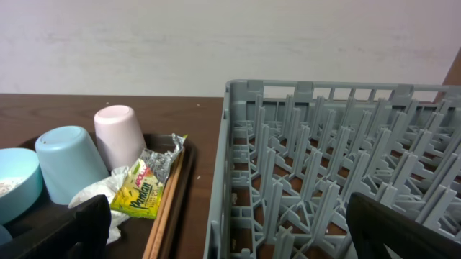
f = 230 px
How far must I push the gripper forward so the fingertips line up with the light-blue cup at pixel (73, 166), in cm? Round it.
Looks like 17 cm.
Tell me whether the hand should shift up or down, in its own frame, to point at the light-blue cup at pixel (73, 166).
The gripper should go down.
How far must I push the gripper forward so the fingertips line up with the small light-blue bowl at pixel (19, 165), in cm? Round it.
Looks like 21 cm.
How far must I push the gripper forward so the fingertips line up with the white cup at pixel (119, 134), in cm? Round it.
Looks like 23 cm.
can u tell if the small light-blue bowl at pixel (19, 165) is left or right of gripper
Confirmed: left.
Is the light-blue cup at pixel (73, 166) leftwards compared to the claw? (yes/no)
yes
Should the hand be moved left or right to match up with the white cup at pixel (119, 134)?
Going by the photo, left.
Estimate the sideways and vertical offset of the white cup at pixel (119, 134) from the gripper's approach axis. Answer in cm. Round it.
The gripper should go 16 cm to the left and 7 cm down.
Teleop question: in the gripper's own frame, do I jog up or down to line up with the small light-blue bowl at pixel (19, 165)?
The gripper should go down.
